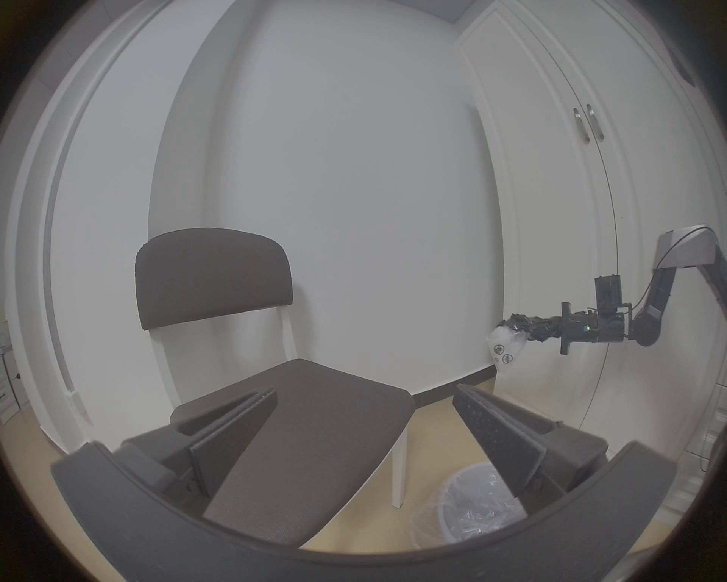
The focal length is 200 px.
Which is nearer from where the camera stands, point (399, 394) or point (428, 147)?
point (399, 394)

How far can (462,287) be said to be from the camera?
84.0 cm

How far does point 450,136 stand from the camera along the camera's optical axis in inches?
29.22

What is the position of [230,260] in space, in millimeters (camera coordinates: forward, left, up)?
(406, 315, 76)

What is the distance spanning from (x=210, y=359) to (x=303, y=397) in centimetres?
40.7

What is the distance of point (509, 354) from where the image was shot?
0.373 meters

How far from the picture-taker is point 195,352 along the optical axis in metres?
0.429

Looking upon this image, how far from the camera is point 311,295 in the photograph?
674 mm

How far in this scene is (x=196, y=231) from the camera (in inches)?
13.61

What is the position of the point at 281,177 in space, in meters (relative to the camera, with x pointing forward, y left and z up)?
(0.595, 0.289, 0.400)

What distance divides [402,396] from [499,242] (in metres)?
0.944

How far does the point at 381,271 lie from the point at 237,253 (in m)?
0.483

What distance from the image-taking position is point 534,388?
50.9 centimetres

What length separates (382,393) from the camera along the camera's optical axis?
35.9 cm

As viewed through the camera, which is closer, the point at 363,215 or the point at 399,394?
the point at 399,394

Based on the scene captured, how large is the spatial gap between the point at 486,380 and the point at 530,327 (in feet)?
2.700

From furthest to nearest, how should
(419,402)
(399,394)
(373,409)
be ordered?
(419,402)
(399,394)
(373,409)

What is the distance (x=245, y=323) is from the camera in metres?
0.608

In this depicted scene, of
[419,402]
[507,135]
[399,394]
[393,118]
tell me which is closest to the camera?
[399,394]

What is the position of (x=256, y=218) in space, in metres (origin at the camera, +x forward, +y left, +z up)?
(0.593, 0.363, 0.251)

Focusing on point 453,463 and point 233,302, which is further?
point 453,463

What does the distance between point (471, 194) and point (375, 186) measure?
0.492 metres

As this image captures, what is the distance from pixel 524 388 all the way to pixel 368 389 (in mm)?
630
